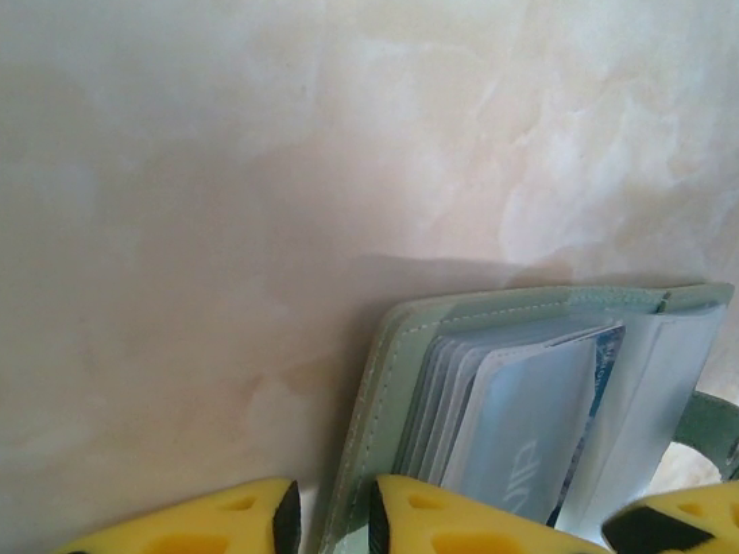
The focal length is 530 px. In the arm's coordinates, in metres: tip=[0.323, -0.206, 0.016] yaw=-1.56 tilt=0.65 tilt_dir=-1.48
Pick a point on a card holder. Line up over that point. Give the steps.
Card holder: pixel (715, 427)
Spot straight below the gripper: (331, 498)
Error right in the picture ≈ 0.178 m
Error up in the picture ≈ -0.056 m (measured in the arm's xy plane; from this camera angle, the point appears above the landing spot)
Picture right, in the arm's axes = (cos(yaw), sin(yaw)) = (cos(-1.56), sin(-1.56)) = (0.011, -1.000)
Picture up, in the arm's axes = (-sin(yaw), cos(yaw)) = (1.000, 0.011)
Move = error right · picture right + error up · picture up = 0.178 · (0.011, -1.000) + (-0.056) · (1.000, 0.011) = (-0.054, -0.179) m
Target = tip + move = (0.323, -0.206) + (-0.054, -0.179) = (0.269, -0.385) m
Distance to move = √((-0.054)² + (-0.179)²) = 0.187 m
Already lined up (within 0.02 m)? 0.187 ≥ 0.02, so no
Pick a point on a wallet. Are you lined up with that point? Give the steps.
Wallet: pixel (538, 402)
Spot straight below the gripper: (331, 498)
Error right in the picture ≈ 0.051 m
Error up in the picture ≈ 0.003 m
Picture right, in the arm's axes = (cos(yaw), sin(yaw)) = (cos(-1.56), sin(-1.56)) = (0.011, -1.000)
Picture up, in the arm's axes = (-sin(yaw), cos(yaw)) = (1.000, 0.011)
Move = error right · picture right + error up · picture up = 0.051 · (0.011, -1.000) + 0.003 · (1.000, 0.011) = (0.004, -0.051) m
Target = tip + move = (0.323, -0.206) + (0.004, -0.051) = (0.327, -0.257) m
Distance to move = √(0.004² + (-0.051)²) = 0.051 m
Lined up (within 0.02 m)? 0.051 ≥ 0.02, so no
